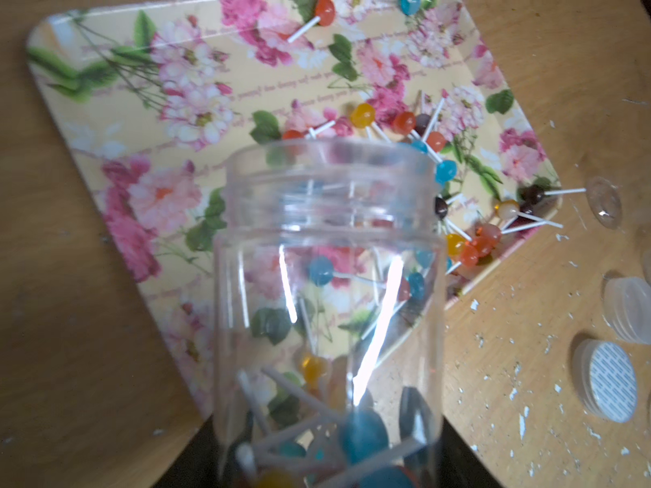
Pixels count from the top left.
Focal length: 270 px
Input: Compute the depth of the tray at pixel (90, 110) in camera coordinates.
Output: 12.8cm
Input: Tell me which of pixel (28, 415) and pixel (623, 36) is more distant from the lens.
Output: pixel (623, 36)
Input: Tell me by how much pixel (601, 471) is farther from the camera than pixel (60, 165).
Output: 8.2cm
Input: Report the point-to-point distance between the tray at pixel (90, 110) and pixel (578, 266).
Output: 35.9cm
Input: Under 44cm from the camera, pixel (578, 266)? Return a boolean.
Output: true
Input: Give me the range from the camera to pixel (479, 173).
Output: 21.6cm
Input: What's the depth of pixel (586, 230) in this frame?
Output: 25.6cm
Input: How far are pixel (479, 173) and pixel (60, 165) from each other?
Output: 25.9cm
